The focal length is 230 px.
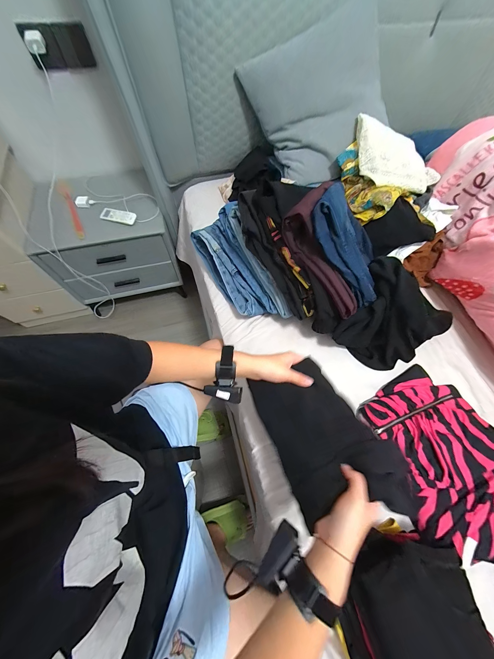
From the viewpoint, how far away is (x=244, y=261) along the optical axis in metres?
0.606

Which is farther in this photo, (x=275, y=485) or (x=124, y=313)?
(x=124, y=313)

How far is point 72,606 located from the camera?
0.177 metres

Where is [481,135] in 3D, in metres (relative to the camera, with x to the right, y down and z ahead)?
(0.635, -0.525, 0.616)

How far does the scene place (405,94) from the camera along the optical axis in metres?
0.887

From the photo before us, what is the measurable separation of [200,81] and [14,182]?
86.5cm

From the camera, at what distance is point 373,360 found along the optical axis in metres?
0.574

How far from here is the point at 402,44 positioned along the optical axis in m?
0.754

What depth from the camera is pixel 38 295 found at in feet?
3.220

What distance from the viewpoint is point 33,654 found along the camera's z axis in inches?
5.78

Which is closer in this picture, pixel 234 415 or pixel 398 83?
pixel 234 415

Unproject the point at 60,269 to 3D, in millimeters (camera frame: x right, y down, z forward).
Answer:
(-741, -240, 902)

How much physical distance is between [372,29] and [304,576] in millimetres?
1311

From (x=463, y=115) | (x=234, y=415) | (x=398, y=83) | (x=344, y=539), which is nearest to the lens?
(x=344, y=539)

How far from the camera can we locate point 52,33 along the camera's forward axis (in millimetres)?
635

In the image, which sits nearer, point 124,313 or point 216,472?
point 216,472

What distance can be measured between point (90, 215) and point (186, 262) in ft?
1.272

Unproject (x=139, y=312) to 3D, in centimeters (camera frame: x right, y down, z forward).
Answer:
(-59.1, -9.3, 124.7)

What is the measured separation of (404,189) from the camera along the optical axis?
0.653 m

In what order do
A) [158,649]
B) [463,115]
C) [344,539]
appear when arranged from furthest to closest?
[463,115] → [158,649] → [344,539]

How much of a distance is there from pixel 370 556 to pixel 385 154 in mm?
924

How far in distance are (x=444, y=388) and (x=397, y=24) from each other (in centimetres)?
110.1

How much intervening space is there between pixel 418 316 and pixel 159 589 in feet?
2.331
